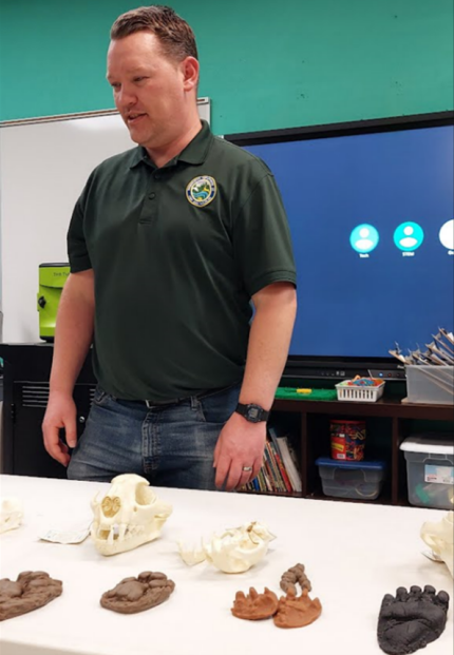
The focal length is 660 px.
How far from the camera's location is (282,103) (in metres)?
2.75

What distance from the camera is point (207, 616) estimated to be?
2.04 ft

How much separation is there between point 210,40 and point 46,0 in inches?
34.4

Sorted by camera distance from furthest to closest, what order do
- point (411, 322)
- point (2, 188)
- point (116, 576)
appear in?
1. point (2, 188)
2. point (411, 322)
3. point (116, 576)

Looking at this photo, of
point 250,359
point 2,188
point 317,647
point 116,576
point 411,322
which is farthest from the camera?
point 2,188

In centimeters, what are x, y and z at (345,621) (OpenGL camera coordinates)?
(11, -27, -61)

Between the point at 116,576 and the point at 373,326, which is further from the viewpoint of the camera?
the point at 373,326

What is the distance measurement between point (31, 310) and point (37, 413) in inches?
27.4

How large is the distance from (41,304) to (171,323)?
1684 mm

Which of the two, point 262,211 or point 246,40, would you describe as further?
point 246,40

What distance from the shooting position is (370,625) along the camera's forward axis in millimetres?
598

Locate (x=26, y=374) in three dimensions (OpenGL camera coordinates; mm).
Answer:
(-797, -189, -2633)

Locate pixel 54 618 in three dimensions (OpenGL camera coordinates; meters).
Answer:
(-0.16, -0.28, -0.63)

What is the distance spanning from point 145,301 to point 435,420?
1524 mm

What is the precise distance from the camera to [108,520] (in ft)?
2.58

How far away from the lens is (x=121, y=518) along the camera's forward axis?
0.79 metres

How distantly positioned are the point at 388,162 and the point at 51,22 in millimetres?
1772

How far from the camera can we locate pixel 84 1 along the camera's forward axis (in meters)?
3.05

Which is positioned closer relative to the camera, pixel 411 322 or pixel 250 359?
pixel 250 359

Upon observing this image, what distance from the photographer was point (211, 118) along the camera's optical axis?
2865mm

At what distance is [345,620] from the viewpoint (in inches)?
24.0

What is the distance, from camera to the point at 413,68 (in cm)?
255

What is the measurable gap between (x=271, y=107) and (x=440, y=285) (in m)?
1.03
